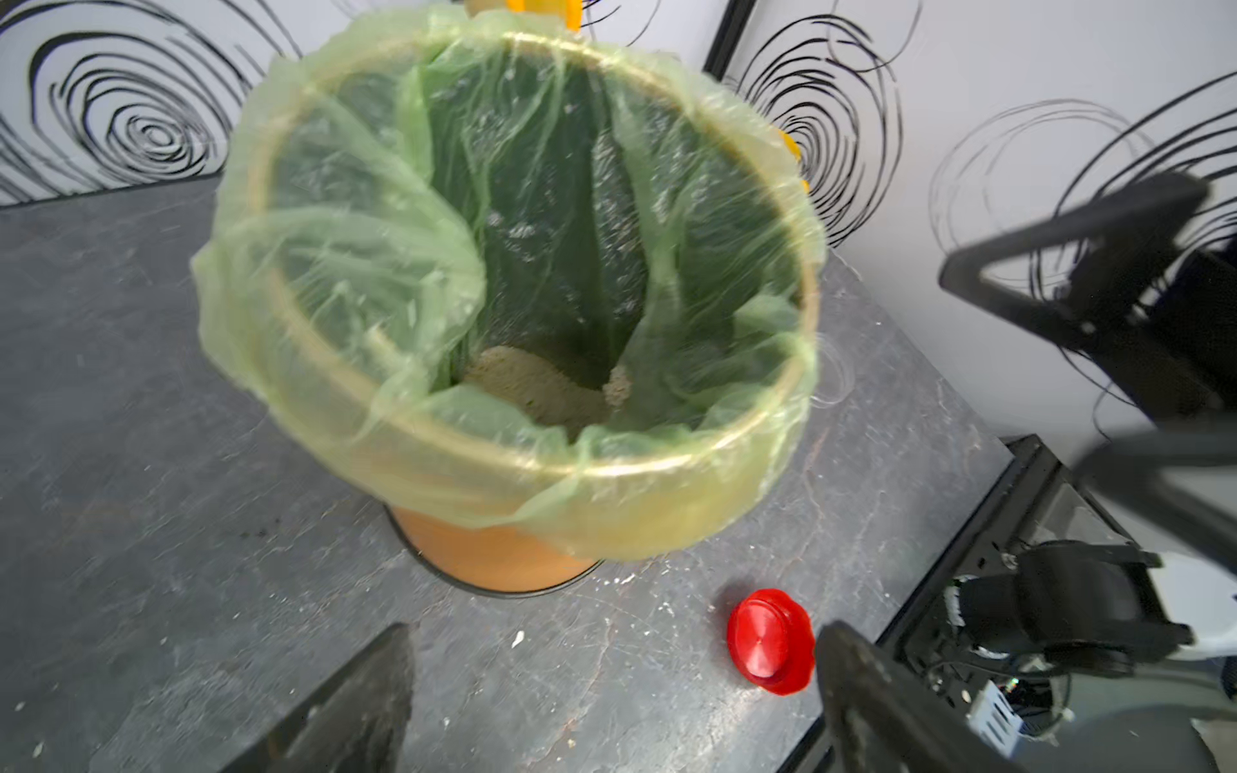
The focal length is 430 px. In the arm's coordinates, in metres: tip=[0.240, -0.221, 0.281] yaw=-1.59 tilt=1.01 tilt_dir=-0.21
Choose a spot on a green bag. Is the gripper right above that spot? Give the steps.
Green bag: at (504, 269)
Where the gripper would land: (508, 647)
Gap right in the image ≈ -0.040 m
Gap up in the image ≈ 0.227 m
Image right, in the arm's axes = (cos(yaw), sin(yaw)) = (cos(-1.59), sin(-1.59)) = (-0.019, -1.000)
Image up, in the arm's axes = (-sin(yaw), cos(yaw)) = (1.000, -0.019)
Move = gap right × image right + gap up × image up = -0.040 × (-0.019, -1.000) + 0.227 × (1.000, -0.019) = (0.228, 0.036) m
Goal = tip + move = (0.240, -0.221) + (0.228, 0.036) = (0.468, -0.185) m
Distance to move = √(0.228² + 0.036²) = 0.231 m
Lined up (within 0.02 m)? 0.231 ≥ 0.02, so no
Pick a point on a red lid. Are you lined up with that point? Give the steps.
Red lid: at (770, 639)
Where the gripper would land: (508, 647)
Gap right in the image ≈ 0.223 m
Gap up in the image ≈ 0.005 m
Image right, in the arm's axes = (cos(yaw), sin(yaw)) = (cos(-1.59), sin(-1.59)) = (-0.019, -1.000)
Image up, in the arm's axes = (-sin(yaw), cos(yaw)) = (1.000, -0.019)
Move = gap right × image right + gap up × image up = 0.223 × (-0.019, -1.000) + 0.005 × (1.000, -0.019) = (0.001, -0.223) m
Goal = tip + move = (0.240, -0.221) + (0.001, -0.223) = (0.241, -0.444) m
Distance to move = √(0.001² + (-0.223)²) = 0.223 m
Lined up (within 0.02 m)? 0.223 ≥ 0.02, so no
